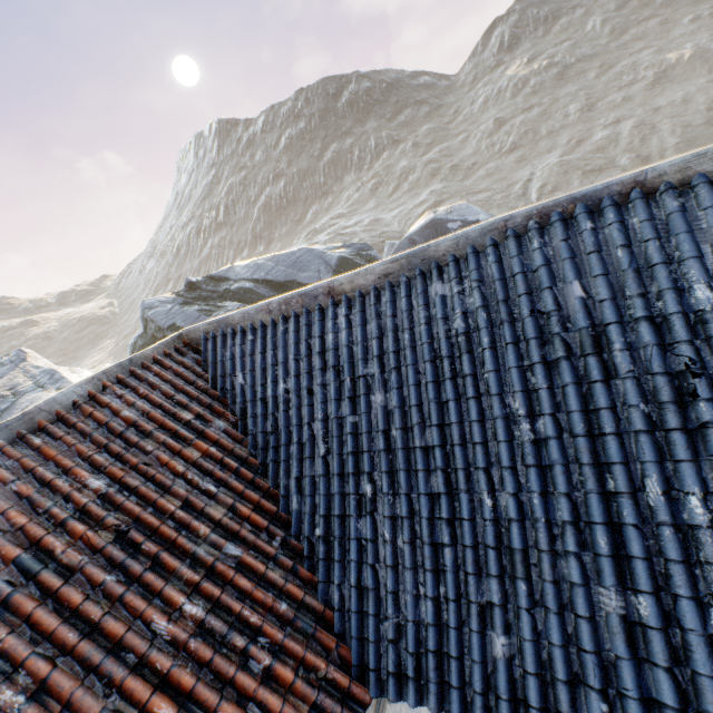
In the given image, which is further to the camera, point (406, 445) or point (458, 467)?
point (406, 445)

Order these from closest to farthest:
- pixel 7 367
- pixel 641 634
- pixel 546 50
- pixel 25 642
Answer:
pixel 641 634 < pixel 25 642 < pixel 7 367 < pixel 546 50

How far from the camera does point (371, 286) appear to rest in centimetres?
398

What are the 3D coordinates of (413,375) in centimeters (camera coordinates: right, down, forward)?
(56, 19, 347)

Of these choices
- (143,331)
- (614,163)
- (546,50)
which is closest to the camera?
(143,331)

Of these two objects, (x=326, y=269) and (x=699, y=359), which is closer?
(x=699, y=359)

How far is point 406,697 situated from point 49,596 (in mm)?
2953

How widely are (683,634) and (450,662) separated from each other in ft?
5.13

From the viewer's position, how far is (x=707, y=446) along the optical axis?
92.2 inches

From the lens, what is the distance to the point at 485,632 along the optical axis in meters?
2.75

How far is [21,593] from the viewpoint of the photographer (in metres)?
2.73

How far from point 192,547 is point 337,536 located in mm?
1368

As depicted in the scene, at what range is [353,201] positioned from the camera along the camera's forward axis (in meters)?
67.6

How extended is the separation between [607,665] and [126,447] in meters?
4.61

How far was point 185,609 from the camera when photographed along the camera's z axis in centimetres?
300

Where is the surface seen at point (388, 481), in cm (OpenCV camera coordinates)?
(30, 119, 340)

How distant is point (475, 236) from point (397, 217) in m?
49.9

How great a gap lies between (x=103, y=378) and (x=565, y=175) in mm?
47581

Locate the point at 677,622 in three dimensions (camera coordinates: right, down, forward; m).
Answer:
(2.01, 1.66, 2.23)

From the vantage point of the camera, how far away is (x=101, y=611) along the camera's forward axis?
2811mm

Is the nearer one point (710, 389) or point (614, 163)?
point (710, 389)

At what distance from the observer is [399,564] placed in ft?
10.5

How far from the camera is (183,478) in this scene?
3.87m
